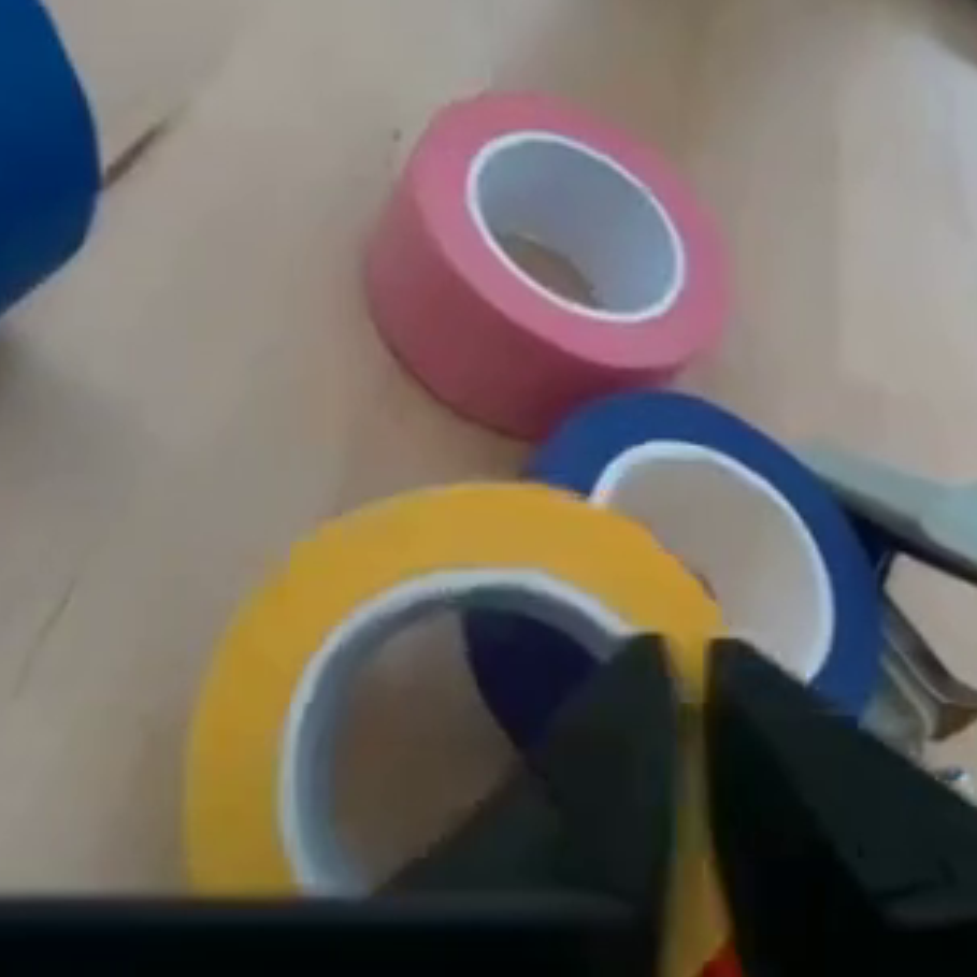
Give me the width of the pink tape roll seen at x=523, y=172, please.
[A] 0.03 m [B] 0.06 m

B

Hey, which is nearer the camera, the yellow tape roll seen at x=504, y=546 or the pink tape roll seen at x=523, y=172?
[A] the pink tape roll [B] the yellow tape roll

B

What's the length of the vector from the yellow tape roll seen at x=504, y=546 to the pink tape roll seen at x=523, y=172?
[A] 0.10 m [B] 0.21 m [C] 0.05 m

A

